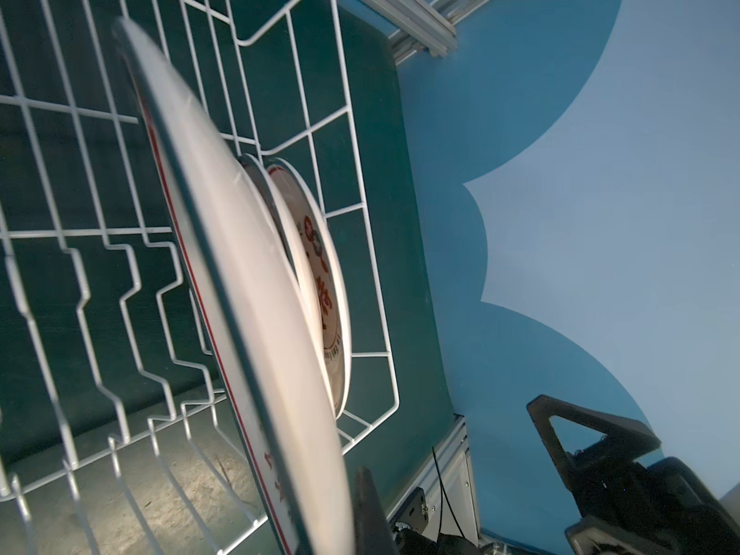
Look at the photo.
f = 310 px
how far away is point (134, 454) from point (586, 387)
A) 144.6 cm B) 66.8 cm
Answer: B
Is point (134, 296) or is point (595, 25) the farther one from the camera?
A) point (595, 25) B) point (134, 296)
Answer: A
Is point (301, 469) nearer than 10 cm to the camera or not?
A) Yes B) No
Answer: A
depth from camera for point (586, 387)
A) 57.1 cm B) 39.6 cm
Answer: A
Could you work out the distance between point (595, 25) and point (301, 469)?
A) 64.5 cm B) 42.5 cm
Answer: A
